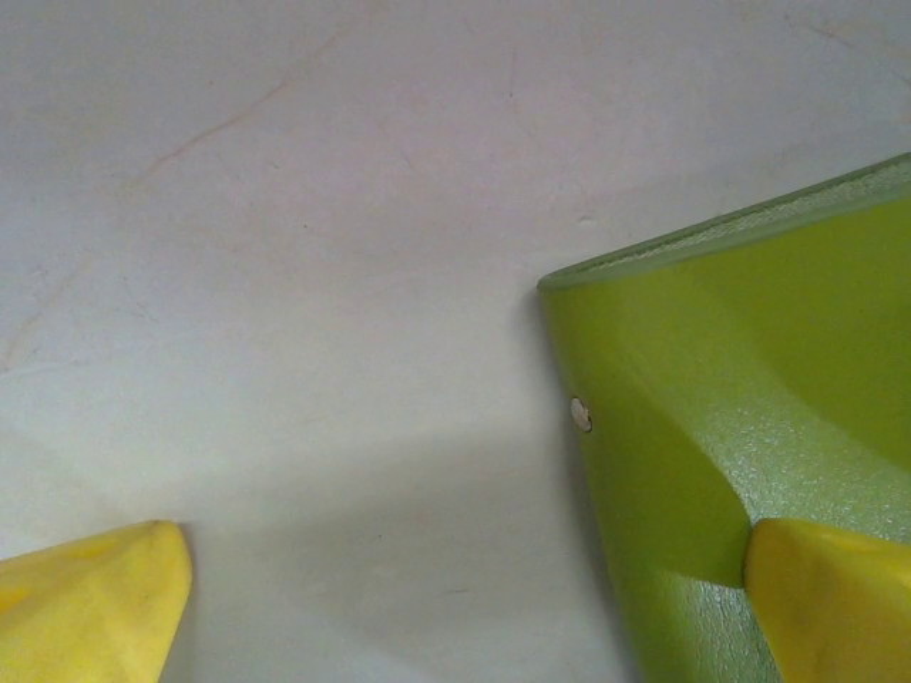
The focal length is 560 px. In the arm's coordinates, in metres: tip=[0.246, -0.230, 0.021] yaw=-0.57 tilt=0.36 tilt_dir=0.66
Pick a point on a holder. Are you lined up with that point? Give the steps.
Holder: pixel (740, 427)
Spot straight below the gripper: (460, 528)
Offset right in the picture ≈ 0.043 m
Offset up in the picture ≈ 0.020 m
Picture right, in the arm's axes = (cos(yaw), sin(yaw)) = (cos(-0.57), sin(-0.57)) = (0.842, -0.540)
Picture up, in the arm's axes = (-sin(yaw), cos(yaw)) = (0.540, 0.842)
Move = offset right × picture right + offset up × picture up = 0.043 × (0.842, -0.540) + 0.020 × (0.540, 0.842) = (0.047, -0.006) m
New position = tip + move = (0.246, -0.230) + (0.047, -0.006) = (0.293, -0.236) m
Distance to move = √(0.047² + (-0.006)²) = 0.047 m
Lined up (within 0.02 m)? 0.047 ≥ 0.02, so no
